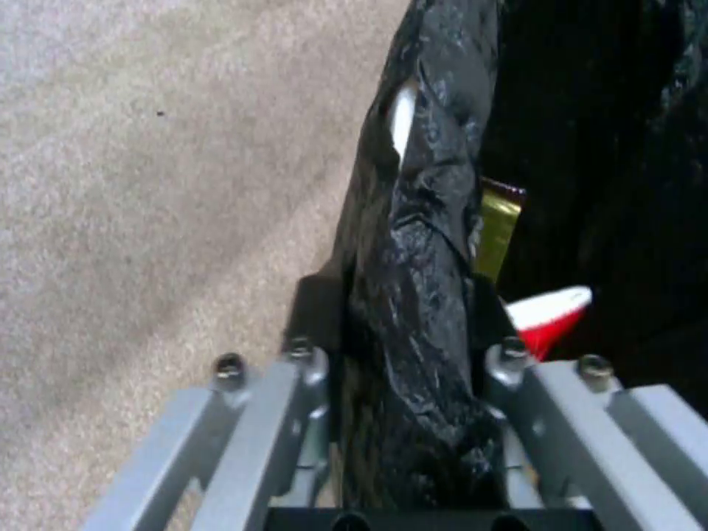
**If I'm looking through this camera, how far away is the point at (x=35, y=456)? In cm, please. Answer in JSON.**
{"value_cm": 25.9}

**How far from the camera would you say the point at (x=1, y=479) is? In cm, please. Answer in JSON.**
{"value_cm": 25.2}

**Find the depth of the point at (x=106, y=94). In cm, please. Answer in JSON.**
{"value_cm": 31.9}

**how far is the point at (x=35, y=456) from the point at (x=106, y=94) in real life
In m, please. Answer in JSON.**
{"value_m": 0.228}

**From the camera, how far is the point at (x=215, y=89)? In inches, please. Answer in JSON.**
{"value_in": 13.7}

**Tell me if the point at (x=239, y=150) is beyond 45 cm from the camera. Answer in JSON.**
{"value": false}

